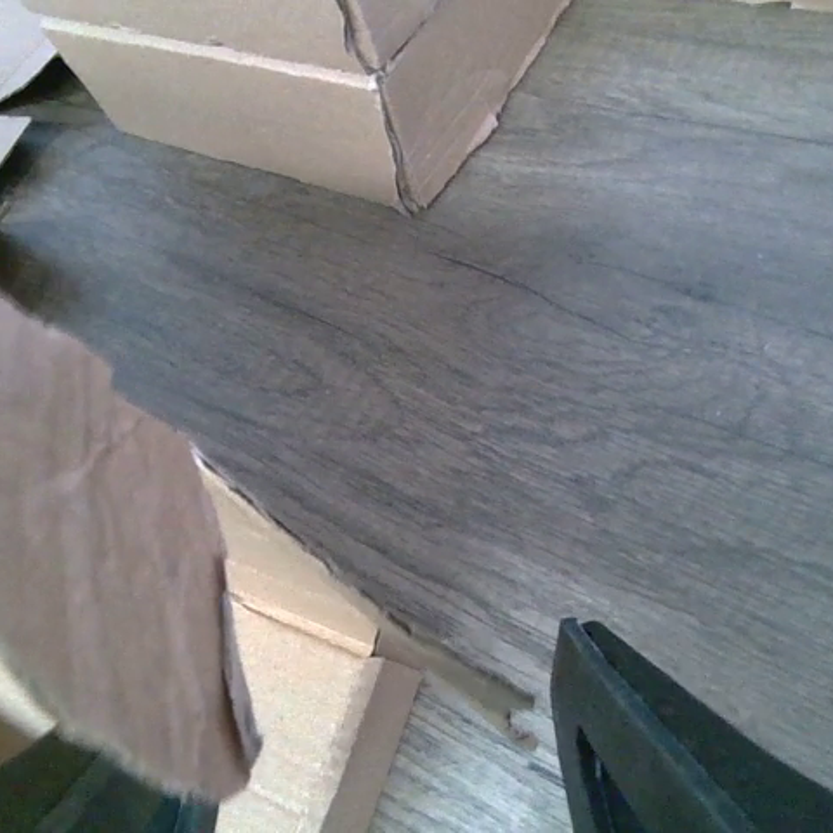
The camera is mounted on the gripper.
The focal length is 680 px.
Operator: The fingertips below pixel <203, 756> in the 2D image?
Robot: no
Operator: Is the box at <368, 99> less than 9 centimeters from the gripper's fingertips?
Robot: no
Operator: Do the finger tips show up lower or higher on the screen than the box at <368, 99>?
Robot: lower
